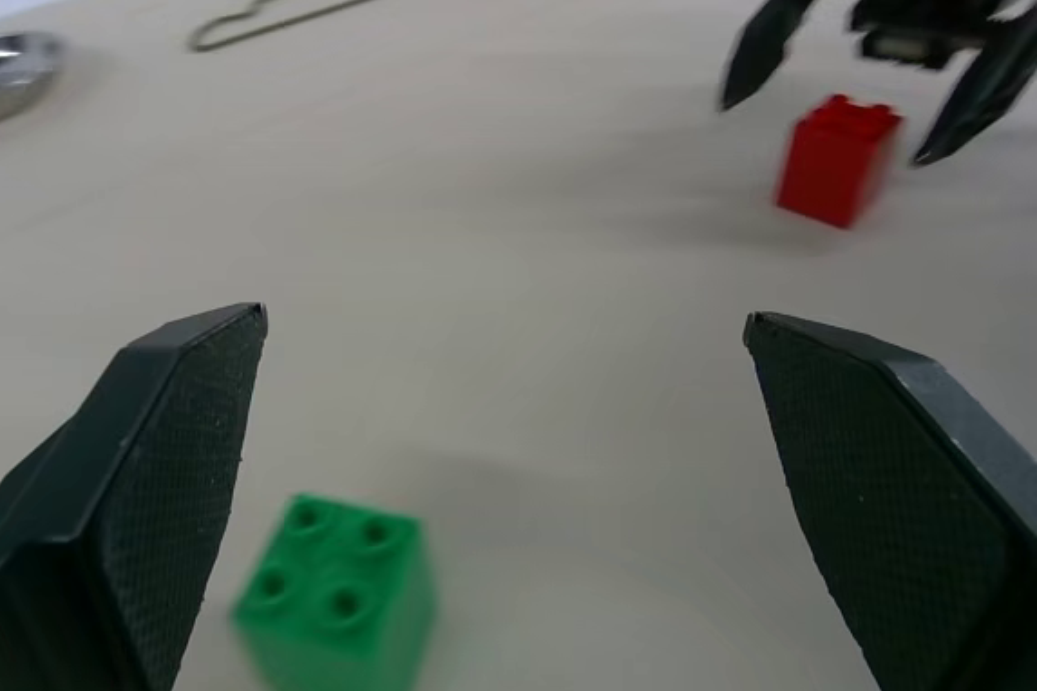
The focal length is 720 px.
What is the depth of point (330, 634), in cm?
13.6
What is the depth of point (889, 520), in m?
0.070
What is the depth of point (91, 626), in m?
0.061
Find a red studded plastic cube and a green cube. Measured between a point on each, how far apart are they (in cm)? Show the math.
Red studded plastic cube: pixel (842, 145), depth ≈ 26.6 cm
Green cube: pixel (335, 610), depth ≈ 14.1 cm
Gap in the image plane ≈ 20.6 cm
Depth gap = 26.6 - 14.1 = 12.5 cm
Distance = √(gap in the image plane² + depth gap²) = √(20.6² + 12.5²) = 24.1 cm
